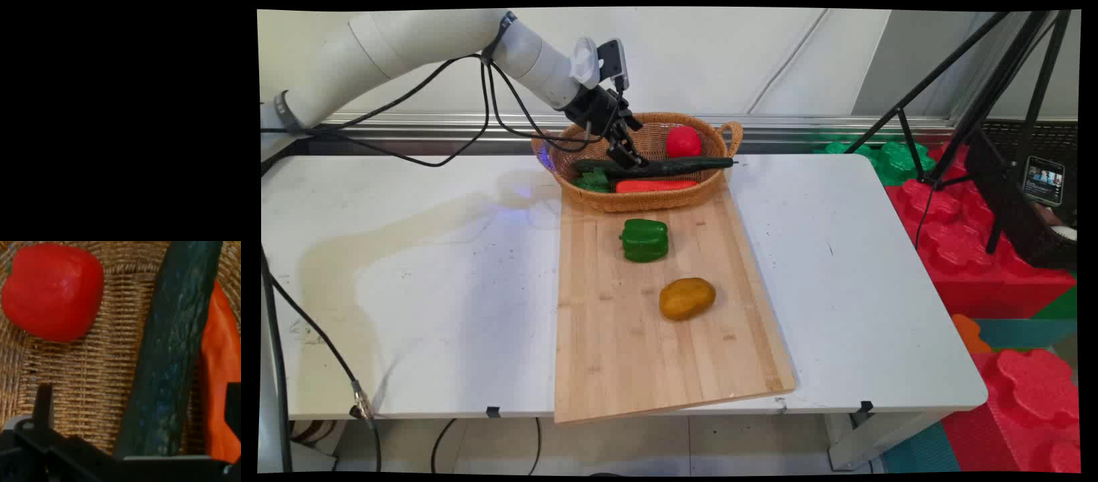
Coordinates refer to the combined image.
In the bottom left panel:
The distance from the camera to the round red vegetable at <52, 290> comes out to 25.7 cm.
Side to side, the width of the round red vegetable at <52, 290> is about 6.9 cm.
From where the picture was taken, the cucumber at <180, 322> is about 22.4 cm away.
